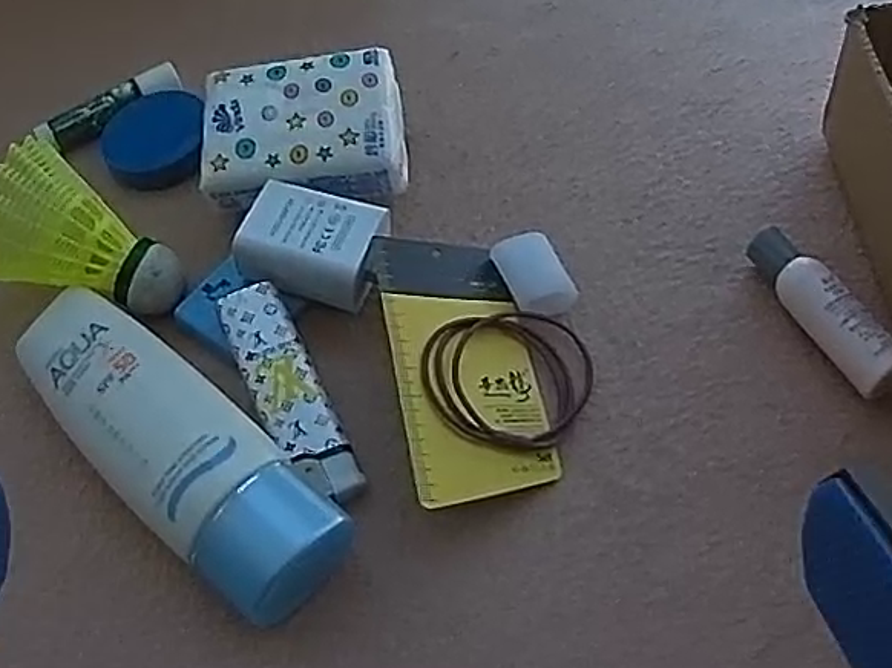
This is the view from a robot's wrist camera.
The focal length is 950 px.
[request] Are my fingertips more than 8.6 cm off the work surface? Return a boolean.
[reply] true
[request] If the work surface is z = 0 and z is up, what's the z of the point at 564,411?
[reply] Relative to the work surface, the height of the point at 564,411 is 0.0 cm.
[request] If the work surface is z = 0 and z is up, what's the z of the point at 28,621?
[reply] The point at 28,621 is 0.0 cm above the work surface.
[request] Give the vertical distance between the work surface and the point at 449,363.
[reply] The point at 449,363 is 1.6 cm above the work surface.
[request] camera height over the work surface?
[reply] The lens's height over the work surface is 27.4 cm.
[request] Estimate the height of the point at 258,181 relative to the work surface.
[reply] Measured up from the work surface, the point at 258,181 is at 2.7 cm.
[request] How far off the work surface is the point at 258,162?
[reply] Measured up from the work surface, the point at 258,162 is at 3.1 cm.
